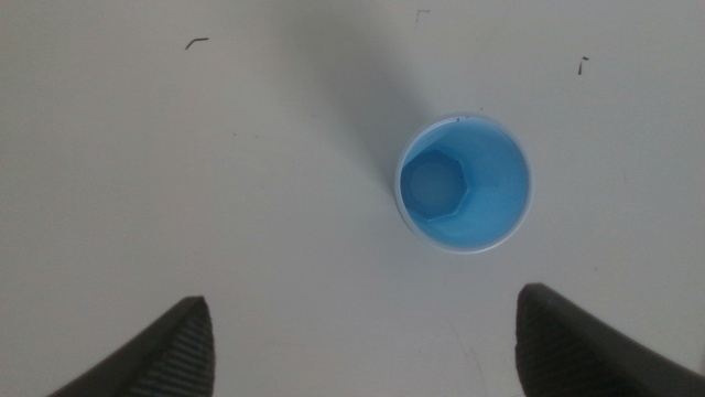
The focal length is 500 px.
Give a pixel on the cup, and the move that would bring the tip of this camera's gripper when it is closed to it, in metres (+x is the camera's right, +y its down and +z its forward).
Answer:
(463, 189), offset (0.064, -0.036, 0.201)

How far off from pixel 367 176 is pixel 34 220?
0.207 metres

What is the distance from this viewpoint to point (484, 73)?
32.3 centimetres

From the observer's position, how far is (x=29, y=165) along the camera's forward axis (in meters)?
0.307

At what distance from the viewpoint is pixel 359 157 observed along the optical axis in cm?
31.8

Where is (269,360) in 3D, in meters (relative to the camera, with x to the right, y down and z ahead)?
(-0.056, 0.100, 0.314)

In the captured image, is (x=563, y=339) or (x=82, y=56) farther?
(x=82, y=56)

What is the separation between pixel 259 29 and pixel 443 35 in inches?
4.62

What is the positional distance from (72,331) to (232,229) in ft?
0.378

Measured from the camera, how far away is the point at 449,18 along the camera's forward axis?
1.057ft

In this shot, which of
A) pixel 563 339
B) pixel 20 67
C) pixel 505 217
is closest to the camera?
pixel 563 339

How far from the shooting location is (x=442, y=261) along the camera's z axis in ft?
1.051

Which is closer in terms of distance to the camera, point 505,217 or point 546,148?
point 505,217

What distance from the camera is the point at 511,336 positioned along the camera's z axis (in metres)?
0.322

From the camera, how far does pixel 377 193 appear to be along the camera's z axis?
31.8 cm

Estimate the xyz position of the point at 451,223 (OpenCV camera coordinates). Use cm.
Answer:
(5.7, 1.4, 30.7)

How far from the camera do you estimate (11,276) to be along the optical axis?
1.005ft

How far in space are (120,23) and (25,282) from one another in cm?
17.0
